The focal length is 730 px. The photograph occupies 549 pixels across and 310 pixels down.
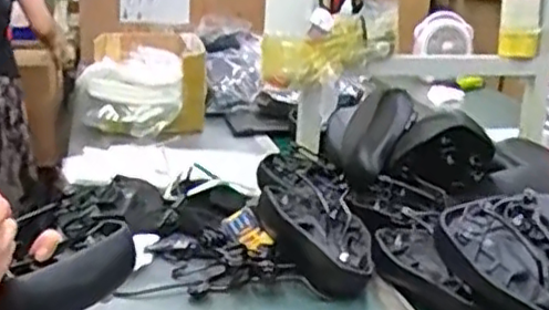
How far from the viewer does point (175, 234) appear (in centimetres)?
132.3

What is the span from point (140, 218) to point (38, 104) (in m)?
1.512

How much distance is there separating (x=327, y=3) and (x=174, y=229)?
0.532m

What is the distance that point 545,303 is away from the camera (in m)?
1.012

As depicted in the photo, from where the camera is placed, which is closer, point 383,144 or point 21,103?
point 383,144

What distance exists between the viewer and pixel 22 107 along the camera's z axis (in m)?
2.611

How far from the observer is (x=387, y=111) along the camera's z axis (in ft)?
5.065

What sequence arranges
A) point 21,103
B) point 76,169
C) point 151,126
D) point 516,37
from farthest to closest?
point 21,103
point 151,126
point 76,169
point 516,37

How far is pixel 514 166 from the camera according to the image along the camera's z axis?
5.091 ft

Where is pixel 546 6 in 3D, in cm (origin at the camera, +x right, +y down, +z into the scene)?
(60.6, -33.2, 162.4)

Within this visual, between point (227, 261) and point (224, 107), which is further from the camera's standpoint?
point (224, 107)

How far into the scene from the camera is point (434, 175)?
1428 mm

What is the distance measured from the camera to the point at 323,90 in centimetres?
152.6

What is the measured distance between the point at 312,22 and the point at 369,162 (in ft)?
1.023

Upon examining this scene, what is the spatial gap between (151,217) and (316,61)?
0.463 metres

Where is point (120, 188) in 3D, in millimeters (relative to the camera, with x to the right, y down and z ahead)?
(-296, 65, 1395)

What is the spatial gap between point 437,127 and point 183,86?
882 mm

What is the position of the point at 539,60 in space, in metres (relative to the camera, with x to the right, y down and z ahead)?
(0.609, -0.217, 1.674)

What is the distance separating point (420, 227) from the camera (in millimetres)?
1248

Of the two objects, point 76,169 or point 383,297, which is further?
point 76,169

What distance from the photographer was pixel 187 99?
2.081 meters

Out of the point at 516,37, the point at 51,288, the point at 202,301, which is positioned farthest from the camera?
the point at 516,37

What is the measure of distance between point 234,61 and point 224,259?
139.5 cm
